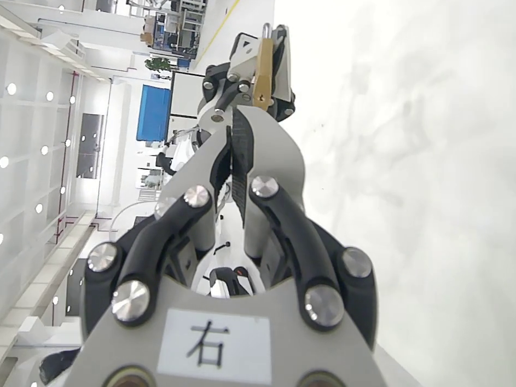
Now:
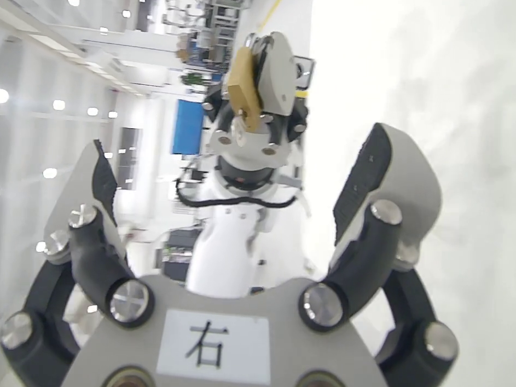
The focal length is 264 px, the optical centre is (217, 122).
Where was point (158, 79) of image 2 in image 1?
[121, 63]
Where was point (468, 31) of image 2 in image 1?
[408, 23]
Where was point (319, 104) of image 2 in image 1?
hidden
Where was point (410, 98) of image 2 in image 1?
[358, 82]
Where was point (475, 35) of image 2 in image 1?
[414, 27]
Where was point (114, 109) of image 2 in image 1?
[73, 94]
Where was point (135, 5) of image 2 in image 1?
out of view
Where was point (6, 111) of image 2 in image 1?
out of view
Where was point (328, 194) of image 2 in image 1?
hidden
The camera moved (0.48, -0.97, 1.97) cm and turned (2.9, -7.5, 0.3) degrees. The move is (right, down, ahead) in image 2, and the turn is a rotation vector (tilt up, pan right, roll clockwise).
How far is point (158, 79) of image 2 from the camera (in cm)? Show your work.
Same point in image 1: (121, 63)
Lens distortion: small
With the camera's turn undone = (121, 63) rotated by (-2.9, 7.5, -0.3) degrees = (159, 79)
Disparity in x = 159 - 158 = 1 px, too small to triangulate
Estimated depth: about 701.1 cm
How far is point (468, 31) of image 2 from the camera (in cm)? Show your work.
Same point in image 1: (408, 23)
Lens distortion: too large to triangulate
Estimated depth: about 25.6 cm
